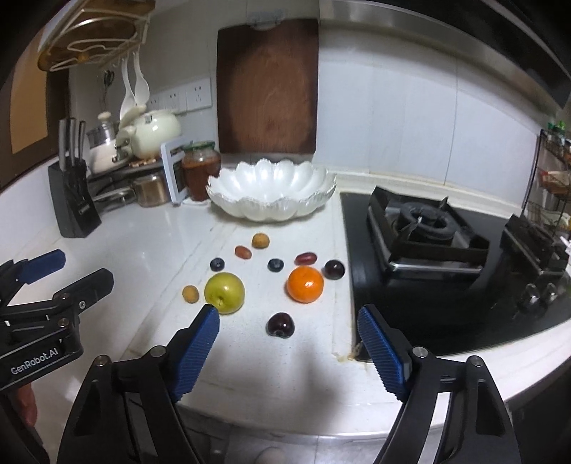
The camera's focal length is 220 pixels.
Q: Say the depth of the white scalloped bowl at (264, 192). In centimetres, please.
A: 54.0cm
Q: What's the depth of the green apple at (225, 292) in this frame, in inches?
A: 9.1in
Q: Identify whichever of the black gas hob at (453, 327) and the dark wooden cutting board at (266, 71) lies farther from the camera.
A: the dark wooden cutting board
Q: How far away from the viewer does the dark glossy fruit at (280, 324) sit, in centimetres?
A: 21.8cm
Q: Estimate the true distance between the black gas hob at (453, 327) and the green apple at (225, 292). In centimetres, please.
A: 28.5cm
